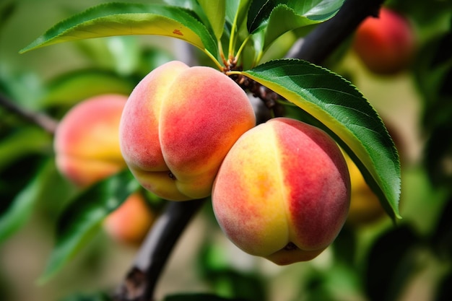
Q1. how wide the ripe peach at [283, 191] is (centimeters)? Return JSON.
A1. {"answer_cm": 7.1}

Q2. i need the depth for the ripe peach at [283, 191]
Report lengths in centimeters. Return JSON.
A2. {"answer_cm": 38.8}

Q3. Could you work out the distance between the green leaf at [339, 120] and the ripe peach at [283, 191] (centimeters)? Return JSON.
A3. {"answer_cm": 4.5}

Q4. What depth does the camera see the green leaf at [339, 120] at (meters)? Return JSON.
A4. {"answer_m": 0.384}

